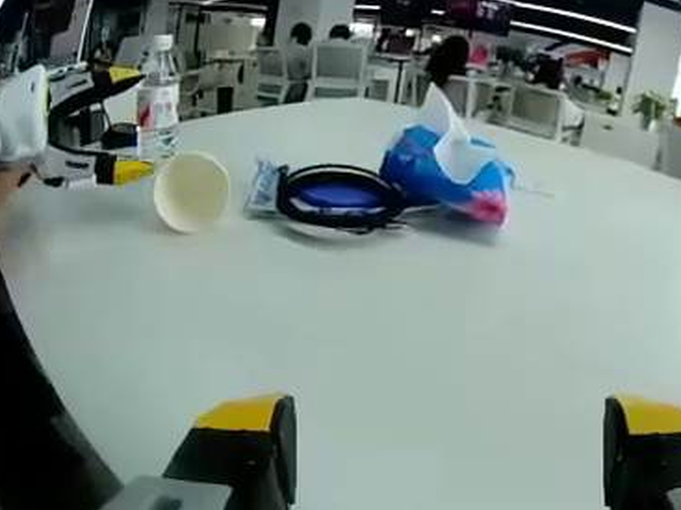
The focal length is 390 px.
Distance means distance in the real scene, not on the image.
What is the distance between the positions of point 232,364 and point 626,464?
200 mm

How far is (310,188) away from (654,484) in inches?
15.18

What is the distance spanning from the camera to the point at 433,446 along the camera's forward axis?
0.568 feet

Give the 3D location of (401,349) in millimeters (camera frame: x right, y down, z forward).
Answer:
(36, 59, 235)

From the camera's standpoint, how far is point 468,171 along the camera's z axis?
1.193ft

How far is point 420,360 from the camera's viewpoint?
0.23 metres

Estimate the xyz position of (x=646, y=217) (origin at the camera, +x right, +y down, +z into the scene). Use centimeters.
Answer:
(47.8, -5.3, 48.0)

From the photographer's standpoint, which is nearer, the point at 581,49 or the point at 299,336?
the point at 299,336

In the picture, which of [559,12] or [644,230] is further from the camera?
[559,12]

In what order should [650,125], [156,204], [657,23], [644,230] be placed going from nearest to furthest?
[156,204] < [644,230] < [650,125] < [657,23]

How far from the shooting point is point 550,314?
0.27 meters

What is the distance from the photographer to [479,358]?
228 millimetres

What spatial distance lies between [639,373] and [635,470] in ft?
0.66

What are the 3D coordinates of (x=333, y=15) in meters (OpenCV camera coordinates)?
(-0.249, -2.963, 4.288)

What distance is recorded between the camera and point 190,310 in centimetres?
25.6

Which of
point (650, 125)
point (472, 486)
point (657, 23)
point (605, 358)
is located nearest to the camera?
point (472, 486)

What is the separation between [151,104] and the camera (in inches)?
16.85

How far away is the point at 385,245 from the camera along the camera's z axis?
352 mm

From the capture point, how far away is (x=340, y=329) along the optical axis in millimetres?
250

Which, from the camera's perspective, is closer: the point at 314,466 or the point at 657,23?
the point at 314,466

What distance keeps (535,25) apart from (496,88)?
2.79 metres

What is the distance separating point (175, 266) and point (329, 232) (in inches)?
5.74

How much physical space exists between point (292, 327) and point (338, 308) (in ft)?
0.12
